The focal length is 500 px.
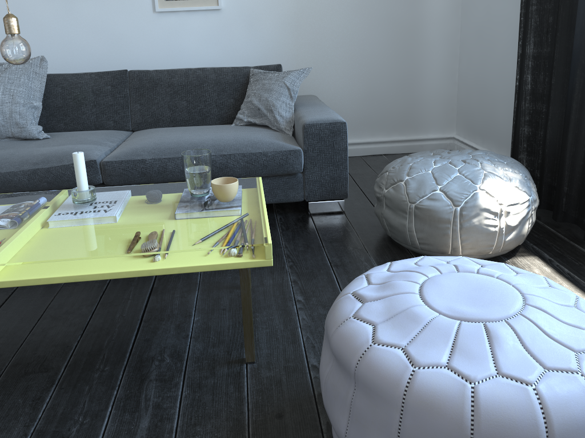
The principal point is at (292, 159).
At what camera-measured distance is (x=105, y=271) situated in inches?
49.6

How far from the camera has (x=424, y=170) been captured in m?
2.04

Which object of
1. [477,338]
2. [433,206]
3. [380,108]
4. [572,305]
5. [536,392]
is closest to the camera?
[536,392]

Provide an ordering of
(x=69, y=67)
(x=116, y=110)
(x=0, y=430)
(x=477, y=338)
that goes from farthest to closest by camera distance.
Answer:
(x=69, y=67)
(x=116, y=110)
(x=0, y=430)
(x=477, y=338)

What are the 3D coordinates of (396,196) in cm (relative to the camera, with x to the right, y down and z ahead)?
(42, 15, 204)

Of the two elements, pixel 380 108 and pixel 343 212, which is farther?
pixel 380 108

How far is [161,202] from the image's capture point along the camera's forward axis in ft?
35.4

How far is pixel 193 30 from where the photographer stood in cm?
338

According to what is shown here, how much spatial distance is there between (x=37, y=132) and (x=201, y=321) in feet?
5.50

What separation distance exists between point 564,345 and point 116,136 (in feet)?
8.26

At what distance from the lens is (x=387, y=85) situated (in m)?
3.61

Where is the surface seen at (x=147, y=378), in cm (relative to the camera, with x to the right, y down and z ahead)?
(-40, 61, 140)

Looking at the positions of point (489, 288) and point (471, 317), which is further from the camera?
point (489, 288)

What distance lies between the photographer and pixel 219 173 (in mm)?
2410

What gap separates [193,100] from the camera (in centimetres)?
305

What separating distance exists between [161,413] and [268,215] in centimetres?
138

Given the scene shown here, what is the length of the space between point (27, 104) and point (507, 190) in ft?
8.06

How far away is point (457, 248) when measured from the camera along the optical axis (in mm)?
1944

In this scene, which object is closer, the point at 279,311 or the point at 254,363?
the point at 254,363

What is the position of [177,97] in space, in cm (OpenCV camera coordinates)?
(-69, -37, 305)

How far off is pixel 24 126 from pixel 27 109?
11cm

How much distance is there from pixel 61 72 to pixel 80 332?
7.35ft

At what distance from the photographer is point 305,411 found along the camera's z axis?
126 cm
